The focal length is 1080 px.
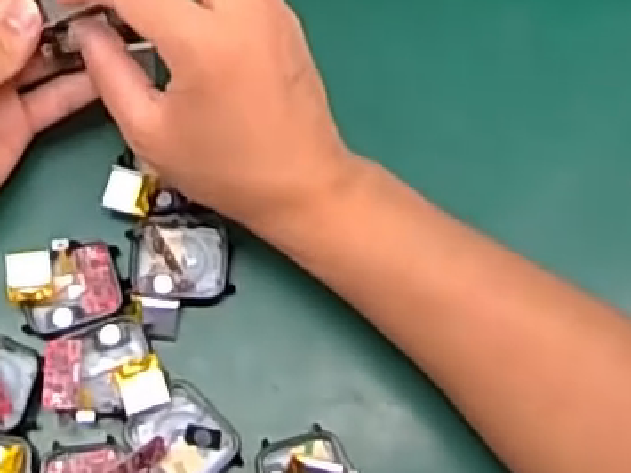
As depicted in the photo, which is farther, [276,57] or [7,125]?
[7,125]

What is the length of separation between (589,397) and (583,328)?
0.088 feet

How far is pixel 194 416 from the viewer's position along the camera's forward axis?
45.3 cm

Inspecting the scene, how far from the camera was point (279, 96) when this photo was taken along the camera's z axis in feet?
1.33

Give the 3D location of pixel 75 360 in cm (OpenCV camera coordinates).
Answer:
(-10.2, 5.2, 45.0)

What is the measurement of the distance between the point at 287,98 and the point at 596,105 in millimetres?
183

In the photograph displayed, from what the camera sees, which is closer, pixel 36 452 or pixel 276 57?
pixel 276 57

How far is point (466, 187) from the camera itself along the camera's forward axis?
0.51 m

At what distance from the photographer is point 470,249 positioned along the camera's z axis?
432 mm

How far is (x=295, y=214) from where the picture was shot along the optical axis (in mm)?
426

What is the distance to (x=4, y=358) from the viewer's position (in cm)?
45.2

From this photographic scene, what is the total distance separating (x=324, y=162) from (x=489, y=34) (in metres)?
0.15

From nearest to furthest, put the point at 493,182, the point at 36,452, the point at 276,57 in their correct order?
the point at 276,57 → the point at 36,452 → the point at 493,182

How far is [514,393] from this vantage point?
41.9 cm

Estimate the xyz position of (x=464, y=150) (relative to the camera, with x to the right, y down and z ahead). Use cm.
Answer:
(7.0, -4.1, 51.9)

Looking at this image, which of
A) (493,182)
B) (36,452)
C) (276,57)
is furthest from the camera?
(493,182)

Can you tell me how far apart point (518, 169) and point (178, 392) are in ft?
0.63

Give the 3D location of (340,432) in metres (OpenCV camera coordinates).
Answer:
(0.010, 0.084, 0.461)

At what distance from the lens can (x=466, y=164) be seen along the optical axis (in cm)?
51.6

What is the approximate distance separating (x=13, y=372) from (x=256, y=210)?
0.420 ft

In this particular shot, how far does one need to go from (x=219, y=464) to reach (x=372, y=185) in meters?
0.13

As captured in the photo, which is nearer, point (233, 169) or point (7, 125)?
point (233, 169)

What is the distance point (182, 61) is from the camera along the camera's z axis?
0.39 metres
